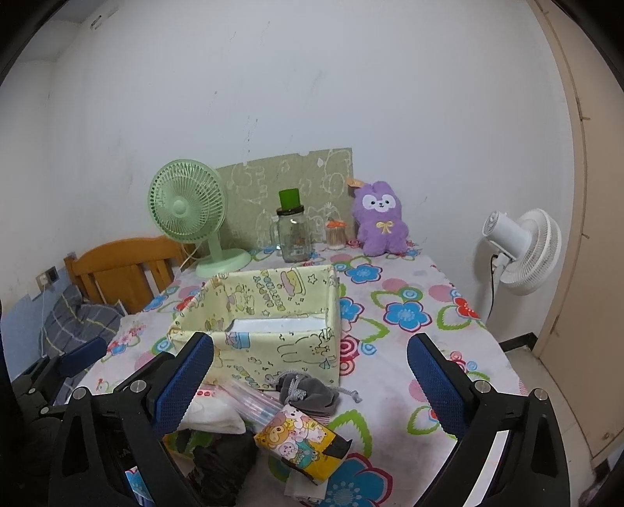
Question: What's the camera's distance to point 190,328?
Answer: Around 280 mm

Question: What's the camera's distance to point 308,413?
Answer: Around 218 mm

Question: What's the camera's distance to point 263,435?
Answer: Around 164 mm

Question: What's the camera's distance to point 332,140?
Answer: Around 619 mm

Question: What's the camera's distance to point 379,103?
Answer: Around 558 mm

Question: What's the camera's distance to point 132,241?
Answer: Around 746 mm

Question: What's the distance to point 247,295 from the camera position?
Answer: Around 380 mm

